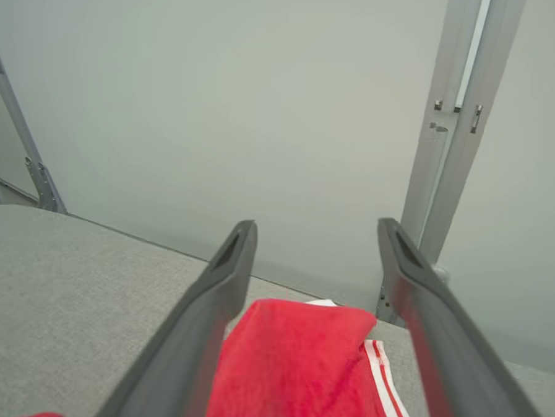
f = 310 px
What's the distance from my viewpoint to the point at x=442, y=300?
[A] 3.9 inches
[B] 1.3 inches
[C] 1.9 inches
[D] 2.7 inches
D

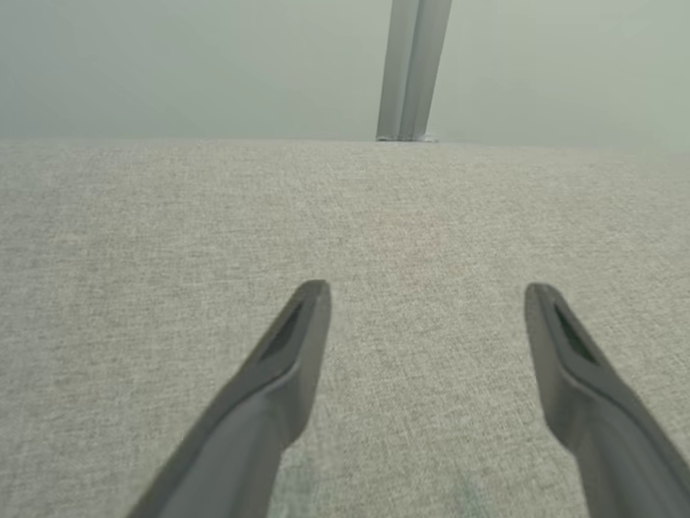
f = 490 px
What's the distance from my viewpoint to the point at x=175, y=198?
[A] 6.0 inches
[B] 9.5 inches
B

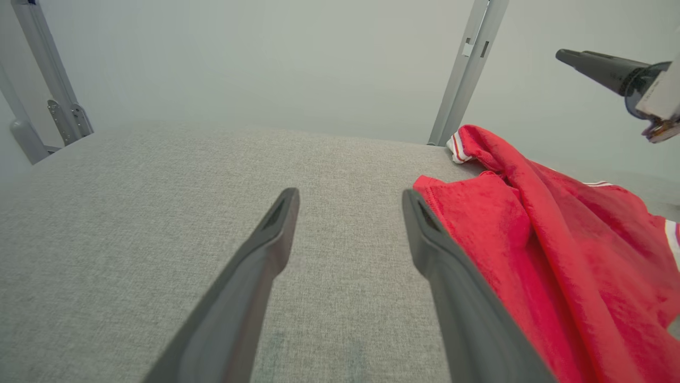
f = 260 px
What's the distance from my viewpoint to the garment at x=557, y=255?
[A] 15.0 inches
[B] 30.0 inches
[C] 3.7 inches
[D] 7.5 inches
D

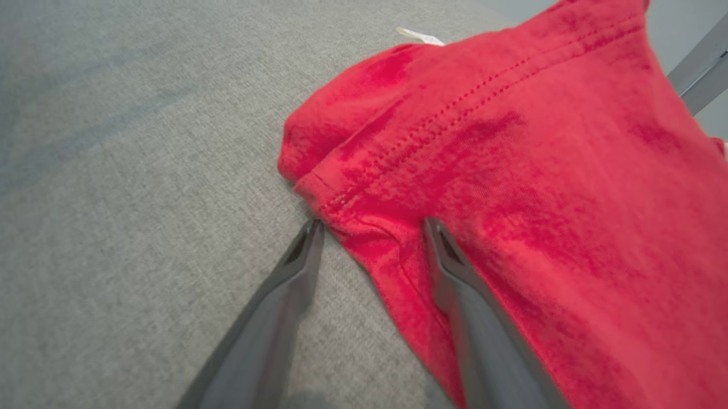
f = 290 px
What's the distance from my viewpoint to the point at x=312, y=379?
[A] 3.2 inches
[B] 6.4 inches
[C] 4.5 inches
A

